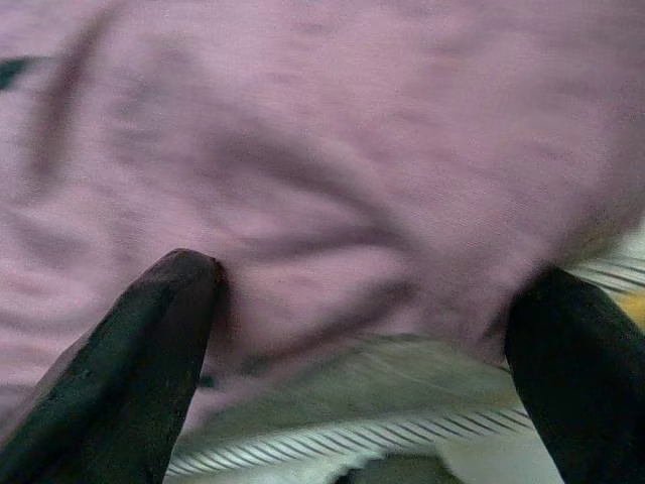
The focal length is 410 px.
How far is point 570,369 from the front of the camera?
0.242ft

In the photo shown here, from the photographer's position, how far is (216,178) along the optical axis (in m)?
0.099

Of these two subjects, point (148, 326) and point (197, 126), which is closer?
point (148, 326)

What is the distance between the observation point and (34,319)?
0.386 feet

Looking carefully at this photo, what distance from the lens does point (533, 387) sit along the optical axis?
0.084 meters

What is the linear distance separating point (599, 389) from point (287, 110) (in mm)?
77

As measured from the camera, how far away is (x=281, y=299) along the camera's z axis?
100 millimetres

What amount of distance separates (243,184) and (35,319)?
3.00 inches

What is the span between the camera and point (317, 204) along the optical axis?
89 millimetres

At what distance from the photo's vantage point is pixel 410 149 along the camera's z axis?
8.1cm

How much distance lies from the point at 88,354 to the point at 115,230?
5.8 cm

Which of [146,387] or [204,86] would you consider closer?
[146,387]

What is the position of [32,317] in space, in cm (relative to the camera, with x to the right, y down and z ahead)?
(-8.3, 2.2, 11.8)

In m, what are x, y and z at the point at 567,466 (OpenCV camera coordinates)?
(0.044, 0.041, 0.074)

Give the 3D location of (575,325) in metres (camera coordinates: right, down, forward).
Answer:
(0.044, 0.015, 0.072)

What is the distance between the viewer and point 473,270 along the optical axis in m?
0.079

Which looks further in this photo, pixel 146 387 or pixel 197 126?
pixel 197 126

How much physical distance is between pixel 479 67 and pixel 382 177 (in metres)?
0.028

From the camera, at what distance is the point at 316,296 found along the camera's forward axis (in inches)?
3.78

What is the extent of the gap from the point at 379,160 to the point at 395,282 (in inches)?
1.00

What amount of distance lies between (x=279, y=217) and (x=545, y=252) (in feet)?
0.181
